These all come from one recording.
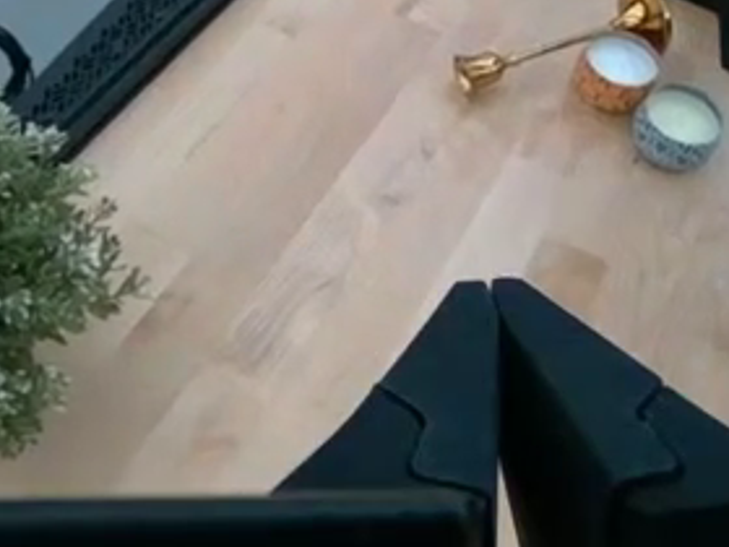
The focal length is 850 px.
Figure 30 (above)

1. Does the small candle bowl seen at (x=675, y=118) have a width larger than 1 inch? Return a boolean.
true
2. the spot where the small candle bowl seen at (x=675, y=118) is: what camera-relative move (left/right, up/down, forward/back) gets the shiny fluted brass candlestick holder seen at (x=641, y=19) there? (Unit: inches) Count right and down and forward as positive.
[+0.5, +3.1, -1.5]
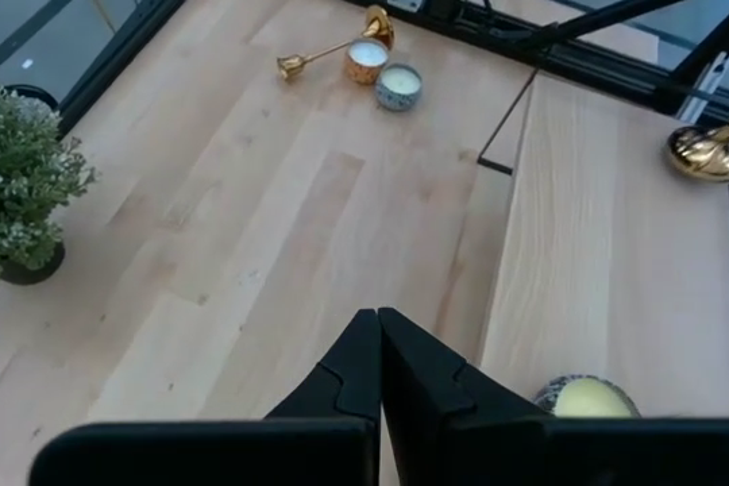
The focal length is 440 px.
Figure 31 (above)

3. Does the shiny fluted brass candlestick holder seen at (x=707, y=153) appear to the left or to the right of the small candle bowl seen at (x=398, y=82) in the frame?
right
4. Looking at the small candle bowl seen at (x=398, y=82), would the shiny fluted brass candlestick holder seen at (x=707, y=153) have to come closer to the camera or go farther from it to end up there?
farther
